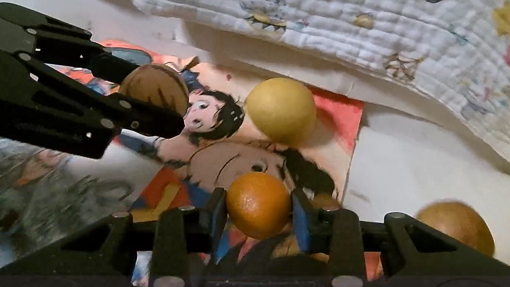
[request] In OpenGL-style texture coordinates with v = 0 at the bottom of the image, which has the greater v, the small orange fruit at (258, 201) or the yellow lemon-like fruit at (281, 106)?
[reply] the yellow lemon-like fruit
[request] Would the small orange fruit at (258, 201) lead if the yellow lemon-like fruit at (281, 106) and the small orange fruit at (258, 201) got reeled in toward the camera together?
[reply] yes
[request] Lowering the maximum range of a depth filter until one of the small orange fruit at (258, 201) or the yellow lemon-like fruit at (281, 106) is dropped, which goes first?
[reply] the yellow lemon-like fruit
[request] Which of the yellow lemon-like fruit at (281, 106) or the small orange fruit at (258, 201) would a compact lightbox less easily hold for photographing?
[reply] the yellow lemon-like fruit
